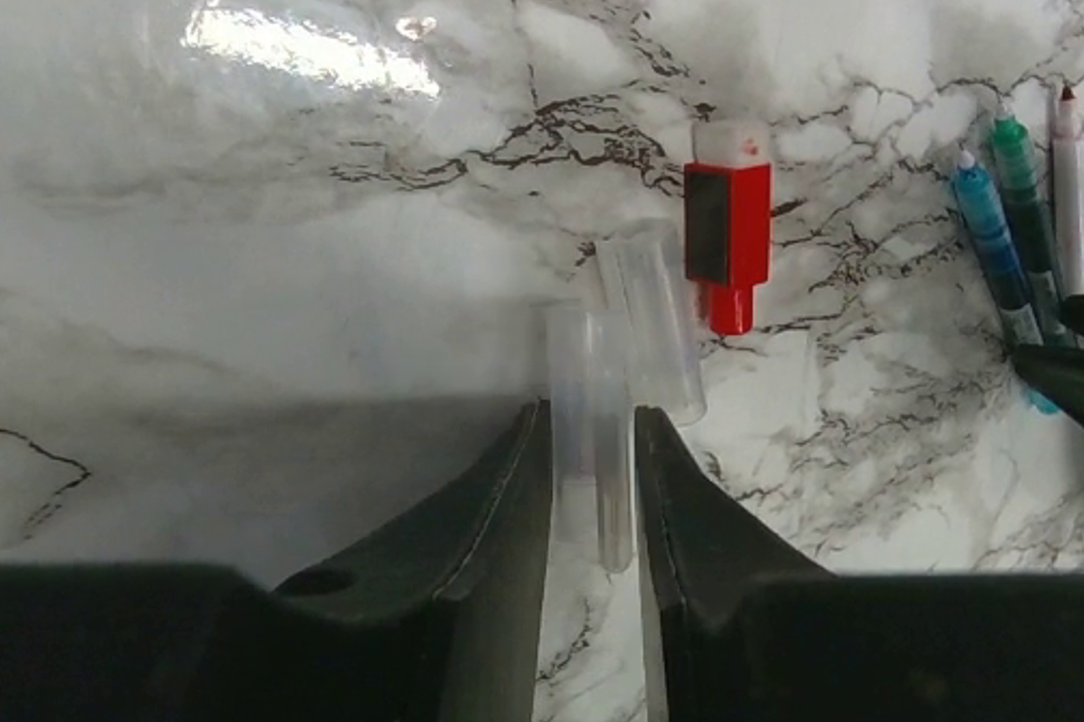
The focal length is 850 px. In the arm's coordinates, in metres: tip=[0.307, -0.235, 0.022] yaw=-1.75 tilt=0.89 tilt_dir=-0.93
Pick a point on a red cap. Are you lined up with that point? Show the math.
Red cap: at (725, 304)
Going straight down, the gripper lands at: (583, 421)
Error right in the image ~ 0.033 m
Error up in the image ~ 0.016 m
Image right, in the arm's axes = (cos(yaw), sin(yaw)) = (cos(-1.75), sin(-1.75)) = (-0.178, -0.984)
Image up, in the arm's axes = (-sin(yaw), cos(yaw)) = (0.984, -0.178)
Move = error right * image right + error up * image up = 0.033 * (-0.178, -0.984) + 0.016 * (0.984, -0.178) = (0.010, -0.035) m
Target = tip + move = (0.307, -0.235) + (0.010, -0.035) = (0.317, -0.270) m
Distance to move = sqrt(0.010**2 + (-0.035)**2) = 0.036 m
Lined up (within 0.02 m)? 0.036 >= 0.02, so no
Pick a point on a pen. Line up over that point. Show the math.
Pen: at (1070, 147)
Going straight down, the gripper lands at: (583, 421)
Error right in the image ~ 0.181 m
Error up in the image ~ 0.040 m
Image right, in the arm's axes = (cos(yaw), sin(yaw)) = (cos(-1.75), sin(-1.75)) = (-0.178, -0.984)
Image up, in the arm's axes = (-sin(yaw), cos(yaw)) = (0.984, -0.178)
Move = error right * image right + error up * image up = 0.181 * (-0.178, -0.984) + 0.040 * (0.984, -0.178) = (0.007, -0.185) m
Target = tip + move = (0.307, -0.235) + (0.007, -0.185) = (0.314, -0.420) m
Distance to move = sqrt(0.007**2 + (-0.185)**2) = 0.185 m
Lined up already (within 0.02 m)? 0.185 >= 0.02, so no
